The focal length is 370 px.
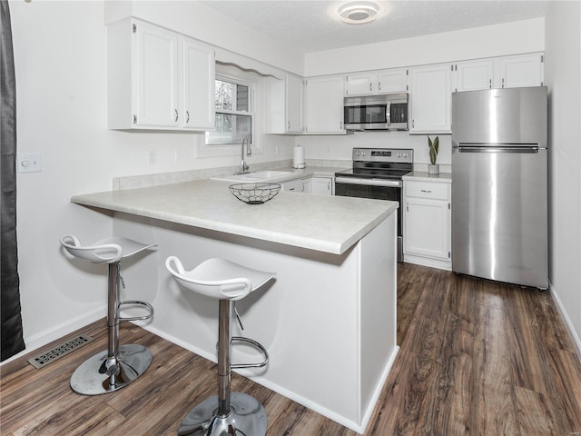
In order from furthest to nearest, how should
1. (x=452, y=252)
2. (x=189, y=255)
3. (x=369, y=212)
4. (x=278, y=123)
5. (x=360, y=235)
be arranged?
(x=278, y=123) > (x=452, y=252) > (x=189, y=255) > (x=369, y=212) > (x=360, y=235)

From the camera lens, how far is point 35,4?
2.19 metres

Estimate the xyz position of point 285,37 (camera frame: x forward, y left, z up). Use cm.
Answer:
(395, 5, 191)

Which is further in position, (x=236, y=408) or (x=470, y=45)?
(x=470, y=45)

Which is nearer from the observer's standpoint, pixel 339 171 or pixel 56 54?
pixel 56 54

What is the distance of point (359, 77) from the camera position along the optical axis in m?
4.30

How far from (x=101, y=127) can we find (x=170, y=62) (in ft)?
2.25

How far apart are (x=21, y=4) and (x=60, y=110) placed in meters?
0.59

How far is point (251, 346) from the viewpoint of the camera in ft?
6.65

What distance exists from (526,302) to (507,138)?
1.35 m

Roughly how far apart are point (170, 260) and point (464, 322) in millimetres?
2102

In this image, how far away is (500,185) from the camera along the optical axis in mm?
3229

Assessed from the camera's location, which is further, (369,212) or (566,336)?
(566,336)

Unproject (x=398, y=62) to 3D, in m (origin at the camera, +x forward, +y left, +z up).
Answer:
(4.04, -1.17, 1.69)

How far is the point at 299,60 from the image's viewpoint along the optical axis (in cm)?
446

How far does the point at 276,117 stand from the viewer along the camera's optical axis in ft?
14.3

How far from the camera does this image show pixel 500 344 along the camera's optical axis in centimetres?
234

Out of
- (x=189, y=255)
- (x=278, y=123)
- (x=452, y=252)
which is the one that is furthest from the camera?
(x=278, y=123)

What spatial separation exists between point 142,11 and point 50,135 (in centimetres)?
102

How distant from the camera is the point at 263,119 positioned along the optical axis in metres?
4.39

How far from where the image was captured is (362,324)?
5.39ft

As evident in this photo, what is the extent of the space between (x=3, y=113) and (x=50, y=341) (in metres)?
1.42

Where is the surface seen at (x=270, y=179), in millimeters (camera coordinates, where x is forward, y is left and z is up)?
(3531, 194, 366)
